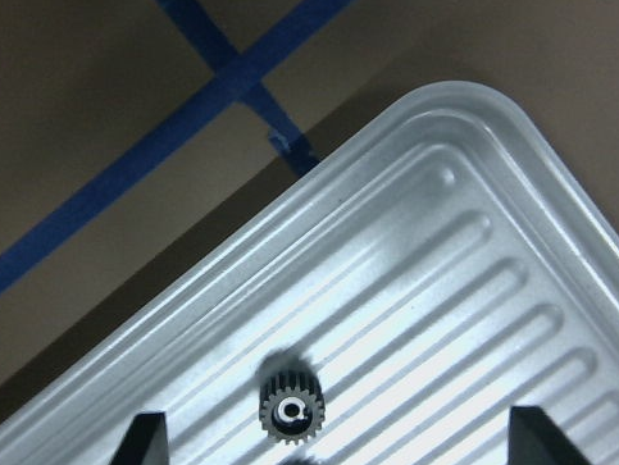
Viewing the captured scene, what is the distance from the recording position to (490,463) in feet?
0.694

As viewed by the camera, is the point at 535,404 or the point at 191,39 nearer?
the point at 191,39

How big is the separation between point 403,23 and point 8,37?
123mm

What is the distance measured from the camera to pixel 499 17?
185 mm

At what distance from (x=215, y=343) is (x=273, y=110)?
7.9 cm

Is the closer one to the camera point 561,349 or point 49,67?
point 49,67

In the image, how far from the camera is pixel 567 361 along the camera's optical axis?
0.205 m

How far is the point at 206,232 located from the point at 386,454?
98 mm

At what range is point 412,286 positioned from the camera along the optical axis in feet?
0.651

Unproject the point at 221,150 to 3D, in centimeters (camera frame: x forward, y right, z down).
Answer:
(19.0, -2.8, -2.6)

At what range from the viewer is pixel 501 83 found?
18.9cm

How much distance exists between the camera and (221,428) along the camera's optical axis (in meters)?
0.205

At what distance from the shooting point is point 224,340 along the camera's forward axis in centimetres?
19.9

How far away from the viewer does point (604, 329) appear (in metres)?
0.203

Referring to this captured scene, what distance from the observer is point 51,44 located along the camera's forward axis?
0.596 feet

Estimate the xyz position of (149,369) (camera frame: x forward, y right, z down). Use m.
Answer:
(0.200, -0.054, 0.046)

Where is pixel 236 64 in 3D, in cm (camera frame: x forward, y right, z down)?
(18.5, -2.3, -5.3)

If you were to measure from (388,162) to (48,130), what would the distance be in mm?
109

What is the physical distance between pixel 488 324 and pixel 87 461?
0.144 m

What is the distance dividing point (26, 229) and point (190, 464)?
0.097 meters
